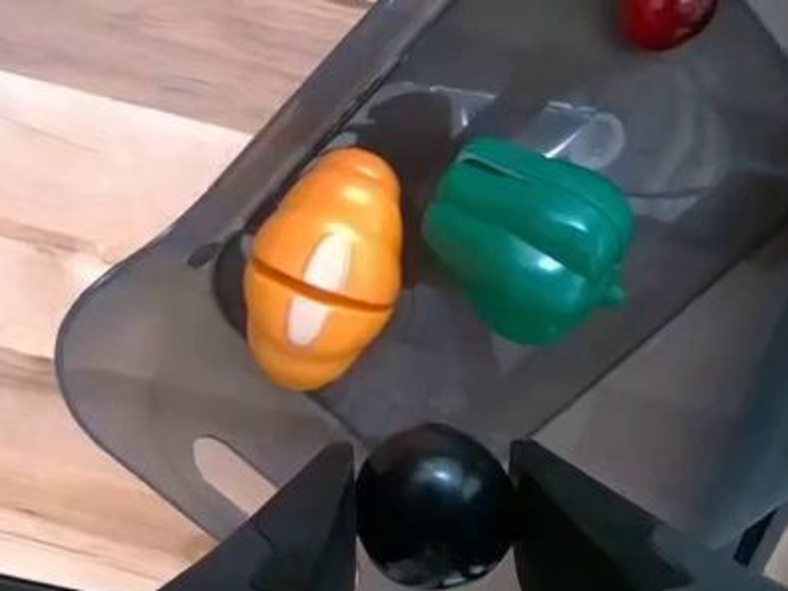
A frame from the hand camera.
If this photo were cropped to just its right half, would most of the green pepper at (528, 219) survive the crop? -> yes
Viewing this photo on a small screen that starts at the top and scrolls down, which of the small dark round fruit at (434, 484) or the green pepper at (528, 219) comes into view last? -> the small dark round fruit
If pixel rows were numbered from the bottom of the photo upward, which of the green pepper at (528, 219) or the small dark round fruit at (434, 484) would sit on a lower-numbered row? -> the small dark round fruit
